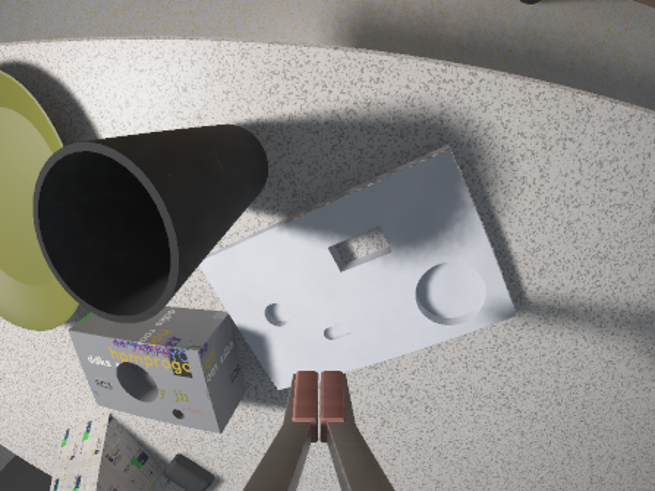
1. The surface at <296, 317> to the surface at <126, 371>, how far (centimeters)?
13 centimeters
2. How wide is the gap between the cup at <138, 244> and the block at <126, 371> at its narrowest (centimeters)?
7 centimeters
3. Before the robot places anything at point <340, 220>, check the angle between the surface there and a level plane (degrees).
0°
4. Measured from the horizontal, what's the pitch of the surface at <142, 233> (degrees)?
85°
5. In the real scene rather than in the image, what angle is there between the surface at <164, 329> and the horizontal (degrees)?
90°
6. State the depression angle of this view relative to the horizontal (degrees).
65°
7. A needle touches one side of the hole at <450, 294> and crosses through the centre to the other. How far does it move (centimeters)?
4 centimeters
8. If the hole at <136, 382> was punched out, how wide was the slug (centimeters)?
3 centimeters
